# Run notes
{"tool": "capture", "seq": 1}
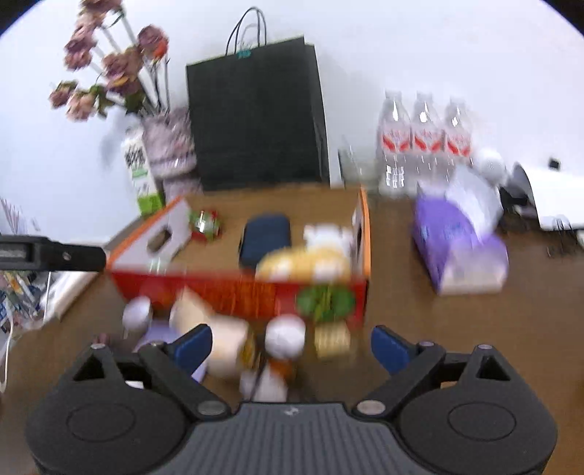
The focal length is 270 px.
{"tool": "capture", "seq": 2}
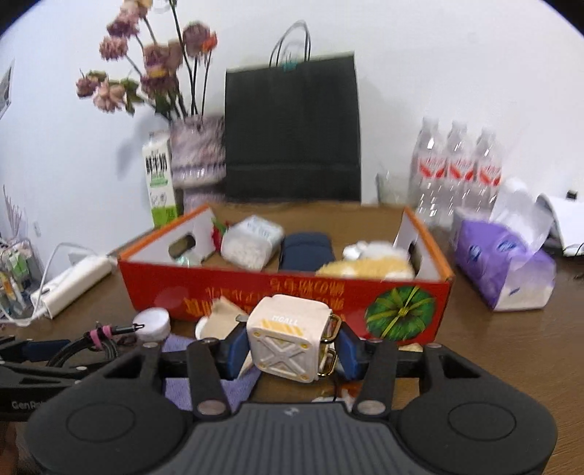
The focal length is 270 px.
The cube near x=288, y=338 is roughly 3.3cm across.
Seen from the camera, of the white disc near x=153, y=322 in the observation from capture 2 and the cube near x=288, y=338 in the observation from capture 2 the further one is the white disc.
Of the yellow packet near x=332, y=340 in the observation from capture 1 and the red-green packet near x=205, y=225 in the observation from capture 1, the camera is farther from the red-green packet.
